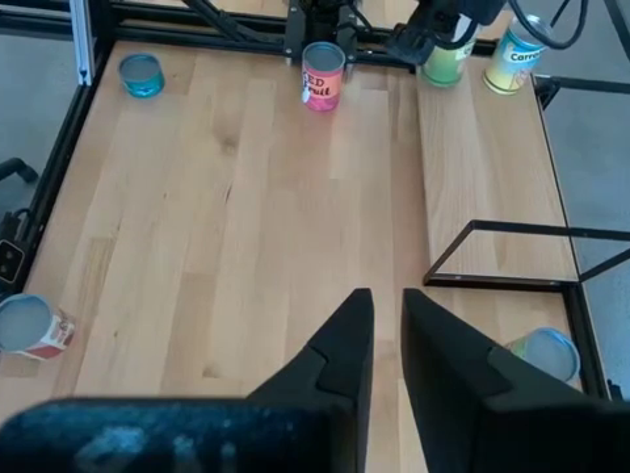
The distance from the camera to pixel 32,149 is 1620 mm.
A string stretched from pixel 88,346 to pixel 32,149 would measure 1417 mm.
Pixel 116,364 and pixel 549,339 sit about 504 mm from each other.
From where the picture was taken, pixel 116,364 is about 516 mm away.
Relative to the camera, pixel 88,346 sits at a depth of 524 mm.
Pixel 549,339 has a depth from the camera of 468 mm.
